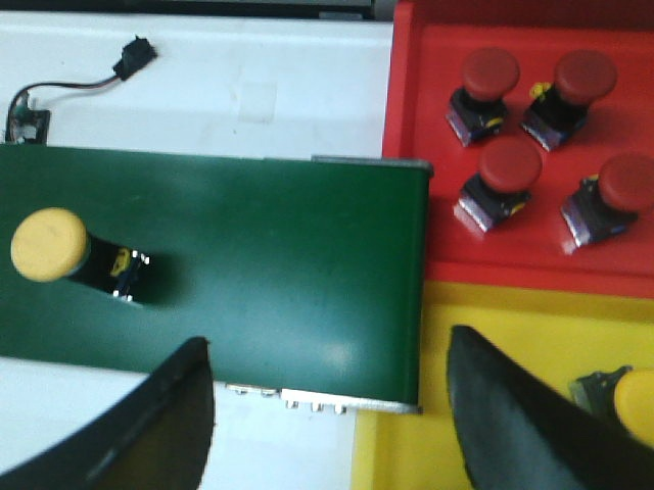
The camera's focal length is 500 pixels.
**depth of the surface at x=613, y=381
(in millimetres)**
Roughly 292 millimetres from the viewpoint.

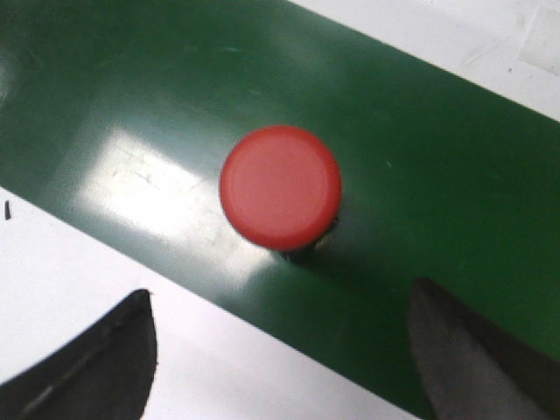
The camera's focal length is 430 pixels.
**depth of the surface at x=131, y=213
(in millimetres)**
Roughly 206 millimetres from the viewpoint.

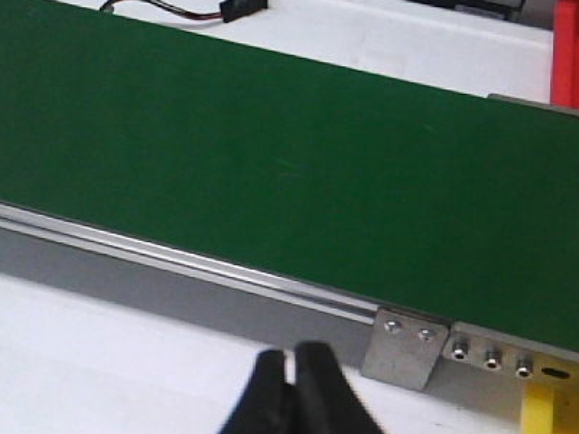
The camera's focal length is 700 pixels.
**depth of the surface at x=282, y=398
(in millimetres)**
Roughly 95 millimetres from the viewpoint.

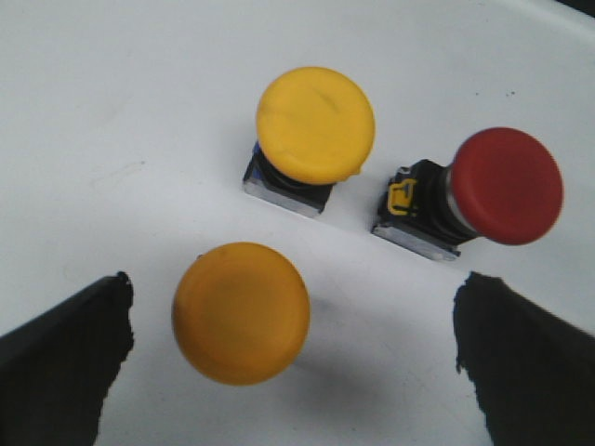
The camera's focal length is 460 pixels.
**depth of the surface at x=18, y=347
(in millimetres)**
Roughly 76 millimetres from the viewpoint.

